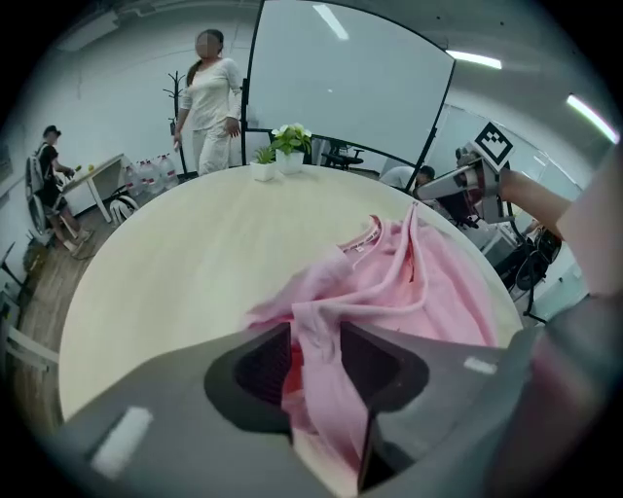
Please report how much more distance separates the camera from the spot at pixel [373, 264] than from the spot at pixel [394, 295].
The spot at pixel [373, 264] sits 0.033 m further back.
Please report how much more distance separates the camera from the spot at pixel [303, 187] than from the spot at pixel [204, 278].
The spot at pixel [303, 187] sits 0.220 m further back.
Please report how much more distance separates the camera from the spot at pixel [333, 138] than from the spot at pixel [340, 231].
The spot at pixel [333, 138] sits 0.525 m further back.
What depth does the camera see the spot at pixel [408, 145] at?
Depth: 0.762 m.
